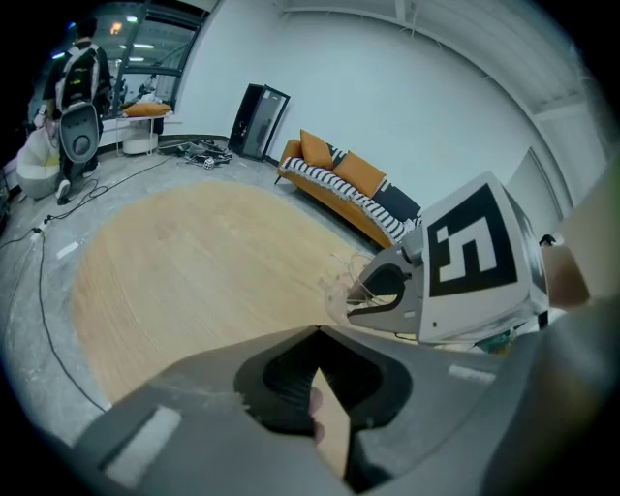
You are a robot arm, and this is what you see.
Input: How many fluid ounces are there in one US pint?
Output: 16 US fluid ounces.
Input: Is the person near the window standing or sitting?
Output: The person near the window is standing.
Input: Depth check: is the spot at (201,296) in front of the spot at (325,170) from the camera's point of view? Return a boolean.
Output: true
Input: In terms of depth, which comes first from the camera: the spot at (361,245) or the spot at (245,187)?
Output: spot at (245,187)
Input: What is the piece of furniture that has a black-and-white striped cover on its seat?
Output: A sofa.
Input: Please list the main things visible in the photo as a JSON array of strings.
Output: ["sofa", "cushions", "striped cover", "black cabinet", "round wooden table", "person", "window", "cables", "grippers", "black-and-white marker"]
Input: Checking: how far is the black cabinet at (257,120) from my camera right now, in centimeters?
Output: 144.9
